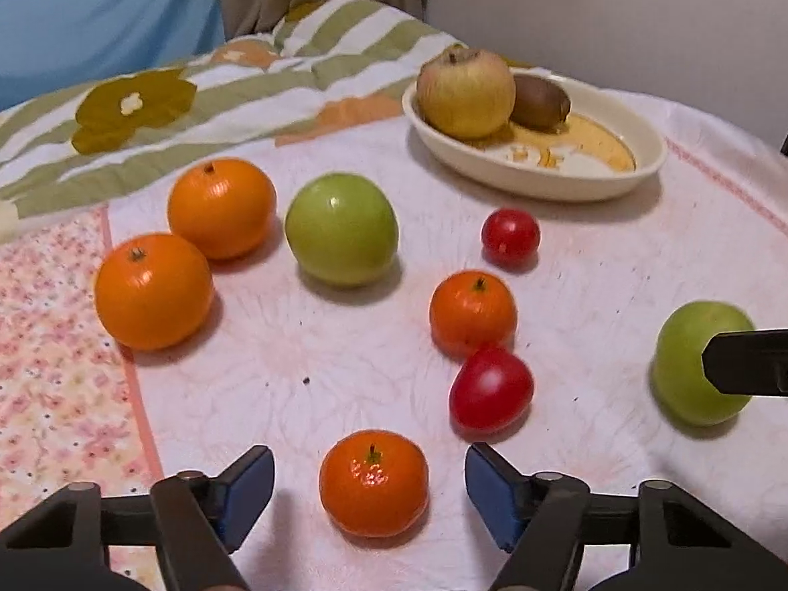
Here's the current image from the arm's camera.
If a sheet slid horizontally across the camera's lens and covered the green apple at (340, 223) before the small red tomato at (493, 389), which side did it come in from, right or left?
Left
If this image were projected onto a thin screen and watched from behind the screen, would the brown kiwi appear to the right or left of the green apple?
Left
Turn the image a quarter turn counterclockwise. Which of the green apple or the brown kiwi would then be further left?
The brown kiwi
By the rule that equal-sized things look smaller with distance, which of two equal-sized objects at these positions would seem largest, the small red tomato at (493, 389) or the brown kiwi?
The small red tomato
